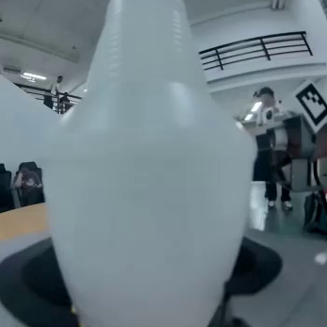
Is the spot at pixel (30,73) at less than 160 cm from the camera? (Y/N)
N

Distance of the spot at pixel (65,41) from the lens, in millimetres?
3106 mm

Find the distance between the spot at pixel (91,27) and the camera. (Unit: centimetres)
297.1 cm

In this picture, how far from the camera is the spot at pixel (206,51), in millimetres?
2845 mm

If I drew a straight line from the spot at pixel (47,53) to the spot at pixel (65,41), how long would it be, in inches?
31.8 in

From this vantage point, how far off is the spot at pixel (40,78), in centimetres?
384.2 cm

